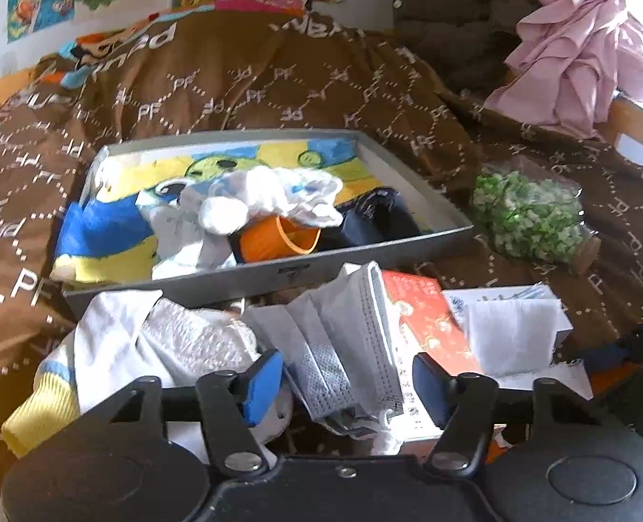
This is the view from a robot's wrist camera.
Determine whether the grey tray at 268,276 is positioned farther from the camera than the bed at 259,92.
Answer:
No
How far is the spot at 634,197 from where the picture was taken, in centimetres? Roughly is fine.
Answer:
33 centimeters
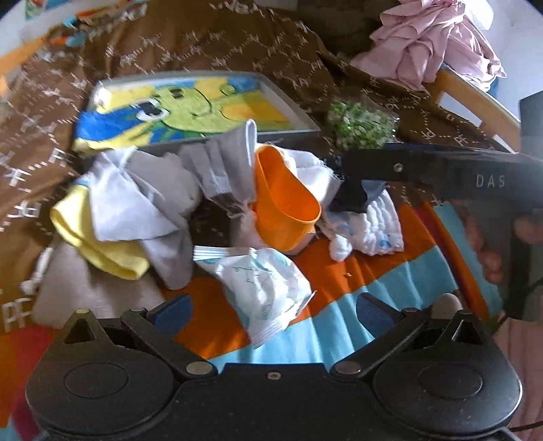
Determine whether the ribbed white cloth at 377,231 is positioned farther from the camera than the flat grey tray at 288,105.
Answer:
No
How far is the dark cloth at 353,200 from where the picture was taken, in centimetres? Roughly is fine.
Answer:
27 centimeters
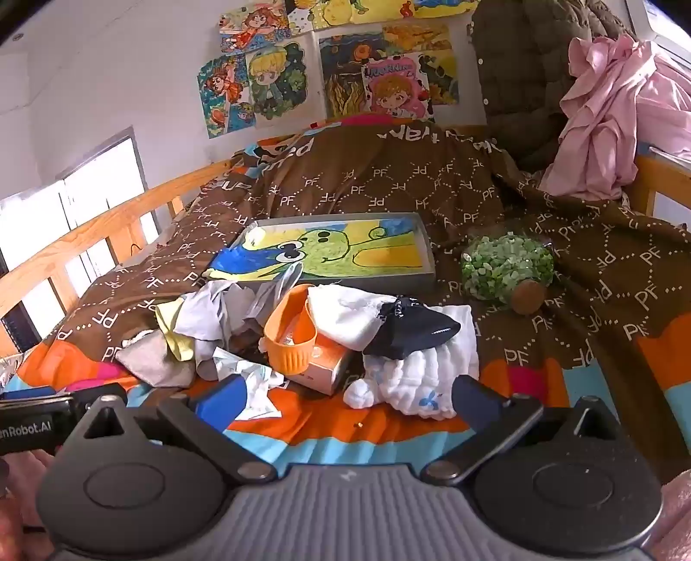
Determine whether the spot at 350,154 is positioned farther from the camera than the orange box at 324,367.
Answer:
Yes
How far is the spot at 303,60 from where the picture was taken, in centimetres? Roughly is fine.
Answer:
102 centimeters
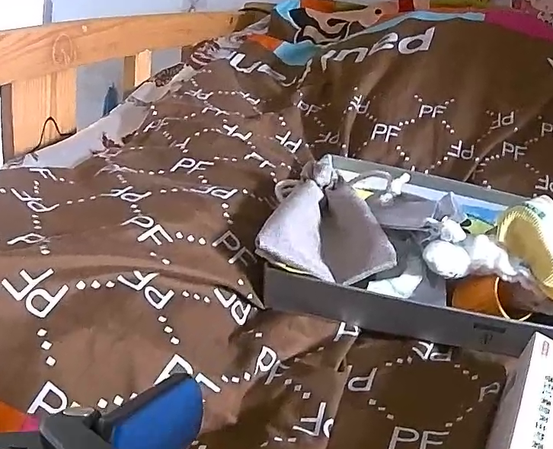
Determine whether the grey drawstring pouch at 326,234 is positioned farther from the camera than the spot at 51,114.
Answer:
No
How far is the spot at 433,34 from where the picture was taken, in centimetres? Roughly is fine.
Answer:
81 centimeters
